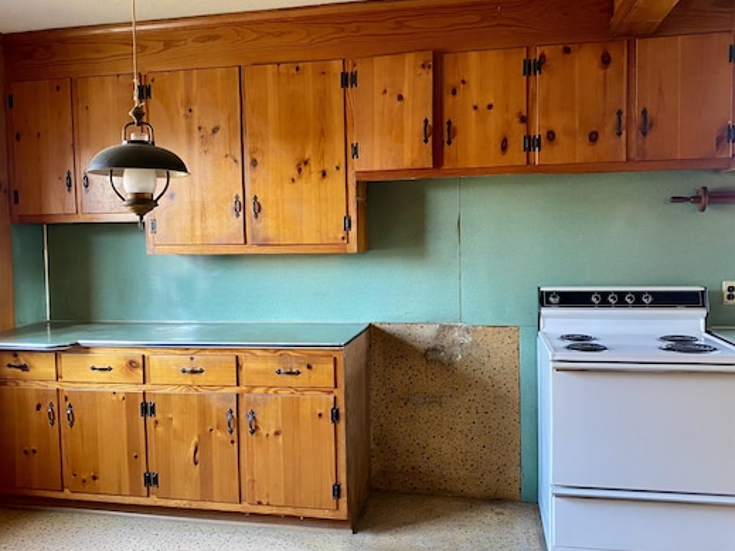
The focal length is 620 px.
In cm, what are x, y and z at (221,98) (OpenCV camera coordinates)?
(-72, -88, 304)

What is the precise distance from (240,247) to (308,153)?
1.89 feet

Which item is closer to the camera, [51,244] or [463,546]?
[463,546]

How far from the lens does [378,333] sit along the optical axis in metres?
3.26

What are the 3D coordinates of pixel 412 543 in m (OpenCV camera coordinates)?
(0.20, 1.17, 2.71)

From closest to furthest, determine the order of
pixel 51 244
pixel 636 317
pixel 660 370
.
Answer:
1. pixel 660 370
2. pixel 636 317
3. pixel 51 244

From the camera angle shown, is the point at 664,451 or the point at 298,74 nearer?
the point at 664,451

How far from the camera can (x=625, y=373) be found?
2431mm

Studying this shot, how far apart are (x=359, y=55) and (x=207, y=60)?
76 cm

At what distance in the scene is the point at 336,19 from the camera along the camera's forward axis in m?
2.93

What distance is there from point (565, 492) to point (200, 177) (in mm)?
2199

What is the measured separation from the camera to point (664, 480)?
7.95 ft

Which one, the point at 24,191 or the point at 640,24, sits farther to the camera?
the point at 24,191

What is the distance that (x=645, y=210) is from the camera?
9.88ft

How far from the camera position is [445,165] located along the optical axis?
2.88m

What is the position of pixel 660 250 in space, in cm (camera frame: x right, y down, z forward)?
(140, -12, 301)

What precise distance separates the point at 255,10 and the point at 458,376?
2.06 meters

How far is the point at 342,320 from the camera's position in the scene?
3.28 meters

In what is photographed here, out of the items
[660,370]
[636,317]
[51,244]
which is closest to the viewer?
[660,370]

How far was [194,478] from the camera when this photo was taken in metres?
2.85

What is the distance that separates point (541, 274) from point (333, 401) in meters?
1.22

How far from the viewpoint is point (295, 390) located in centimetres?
275

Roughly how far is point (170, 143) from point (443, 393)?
1882mm
